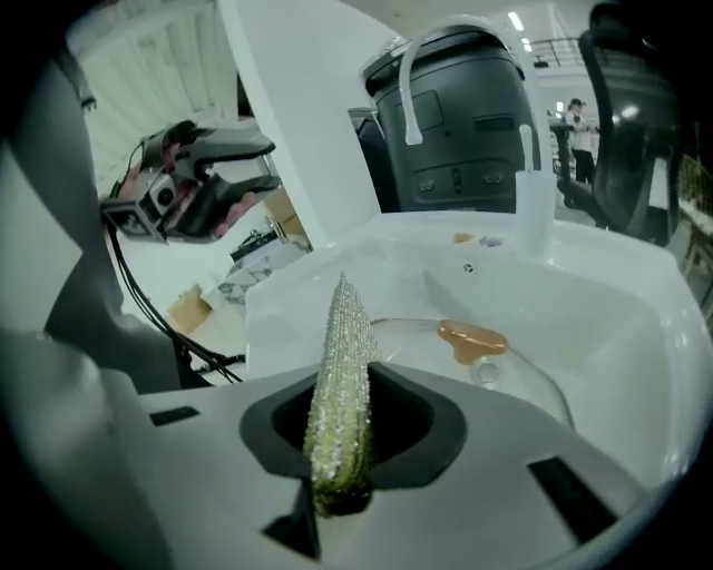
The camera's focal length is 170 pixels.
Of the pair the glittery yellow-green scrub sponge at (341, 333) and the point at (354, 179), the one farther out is the point at (354, 179).
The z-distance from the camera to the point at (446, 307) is 33.3 centimeters.
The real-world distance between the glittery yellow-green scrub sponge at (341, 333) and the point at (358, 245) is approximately 40.3 centimeters.
